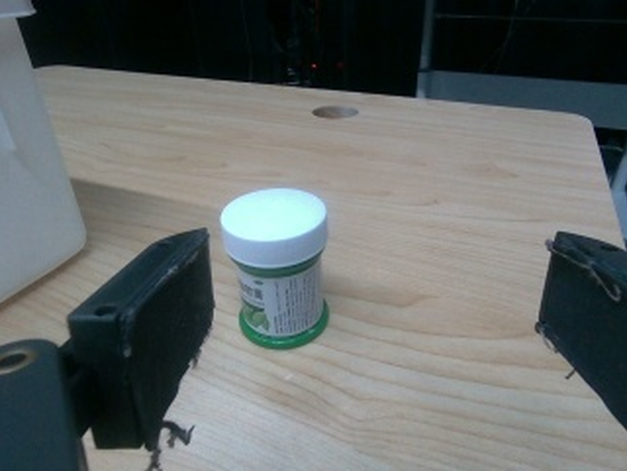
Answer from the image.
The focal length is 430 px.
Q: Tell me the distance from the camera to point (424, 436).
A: 14.0 centimetres.
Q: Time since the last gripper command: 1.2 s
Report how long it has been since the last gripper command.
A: It has been 1.2 s since the last gripper command.
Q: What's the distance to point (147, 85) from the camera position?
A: 57.9 centimetres.
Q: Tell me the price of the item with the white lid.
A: I can't tell its price from the photo.
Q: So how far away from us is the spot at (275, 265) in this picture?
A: 15.4 centimetres.
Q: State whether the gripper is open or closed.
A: The gripper is open.
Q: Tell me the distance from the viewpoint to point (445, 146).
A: 36.4 centimetres.
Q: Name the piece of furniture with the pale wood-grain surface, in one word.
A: Table
